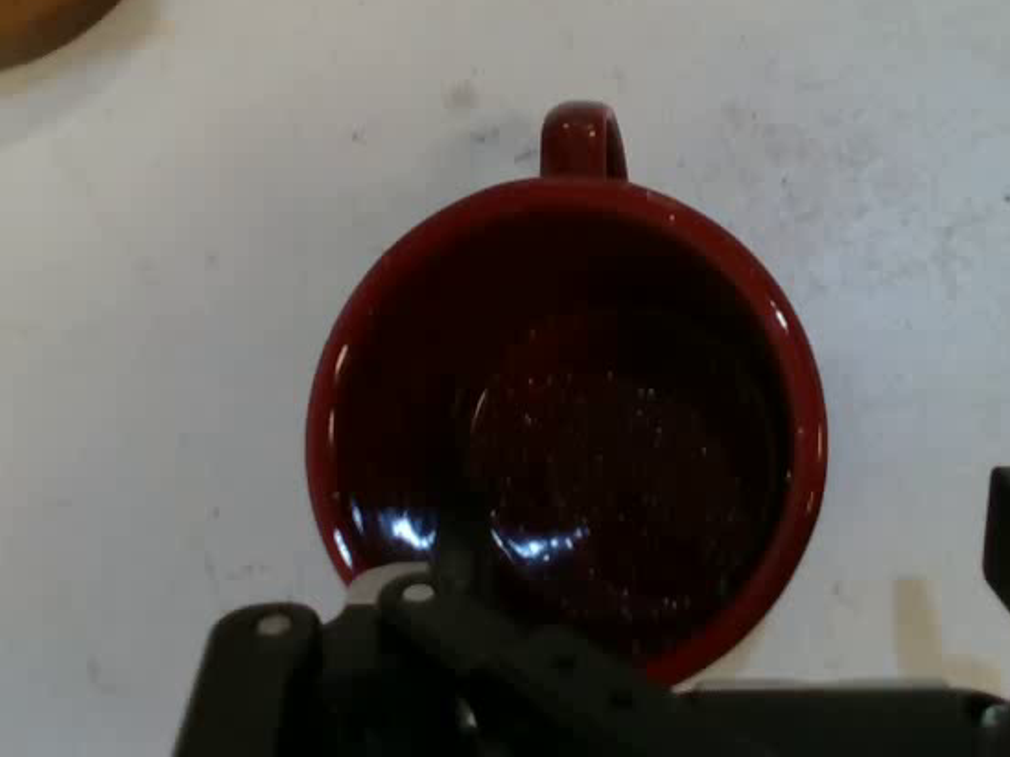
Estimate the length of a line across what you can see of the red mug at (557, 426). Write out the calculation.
Actual span ≈ 10.1 cm
Edge pixels: (386, 253), (752, 624)
Apparent span = √((752 - 386)² + (624 - 253)²) = 521 px
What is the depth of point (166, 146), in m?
0.338
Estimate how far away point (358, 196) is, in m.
0.321
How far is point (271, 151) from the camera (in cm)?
33.0
